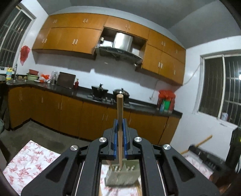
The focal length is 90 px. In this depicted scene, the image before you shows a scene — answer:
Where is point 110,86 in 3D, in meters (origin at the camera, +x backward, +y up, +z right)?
(-1.945, 0.237, -0.196)

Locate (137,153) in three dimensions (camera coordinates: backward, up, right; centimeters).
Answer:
(-6.5, -4.6, 1.4)

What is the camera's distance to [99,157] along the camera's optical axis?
0.197 ft

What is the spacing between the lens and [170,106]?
6.461 ft

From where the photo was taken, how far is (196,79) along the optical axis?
4.697ft

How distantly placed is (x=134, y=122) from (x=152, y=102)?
0.895m

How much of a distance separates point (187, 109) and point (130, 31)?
6.415 feet

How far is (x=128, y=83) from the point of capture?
2003 mm

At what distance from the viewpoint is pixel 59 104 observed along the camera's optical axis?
49.91 inches

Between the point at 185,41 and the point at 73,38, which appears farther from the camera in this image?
the point at 185,41

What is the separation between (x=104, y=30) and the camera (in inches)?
58.66

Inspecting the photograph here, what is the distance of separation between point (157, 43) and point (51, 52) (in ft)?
7.661

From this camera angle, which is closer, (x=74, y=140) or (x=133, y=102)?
(x=74, y=140)

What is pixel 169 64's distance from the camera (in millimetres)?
1708

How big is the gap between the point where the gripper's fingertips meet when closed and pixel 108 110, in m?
1.306

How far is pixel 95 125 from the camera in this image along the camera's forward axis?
141.3 centimetres

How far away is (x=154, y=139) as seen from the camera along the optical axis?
1.647m

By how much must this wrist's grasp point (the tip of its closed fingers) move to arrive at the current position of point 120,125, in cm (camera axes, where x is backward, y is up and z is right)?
(2.2, 0.1, 0.1)

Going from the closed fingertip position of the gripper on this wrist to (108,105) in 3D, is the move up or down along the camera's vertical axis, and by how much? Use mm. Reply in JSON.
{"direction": "down", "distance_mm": 80}

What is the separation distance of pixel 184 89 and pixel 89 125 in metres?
2.100

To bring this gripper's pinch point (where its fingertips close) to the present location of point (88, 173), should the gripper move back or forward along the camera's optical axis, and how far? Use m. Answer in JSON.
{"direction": "back", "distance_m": 0.089}

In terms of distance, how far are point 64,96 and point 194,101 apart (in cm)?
236.5

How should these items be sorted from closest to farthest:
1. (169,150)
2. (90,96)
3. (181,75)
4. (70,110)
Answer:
(169,150) → (70,110) → (90,96) → (181,75)

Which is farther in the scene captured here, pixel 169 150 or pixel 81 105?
pixel 81 105

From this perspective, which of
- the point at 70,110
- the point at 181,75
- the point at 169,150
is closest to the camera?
the point at 169,150

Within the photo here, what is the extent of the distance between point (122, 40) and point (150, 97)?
1417 millimetres

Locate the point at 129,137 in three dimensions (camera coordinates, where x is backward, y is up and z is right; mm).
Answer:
(-86, -39, 9)
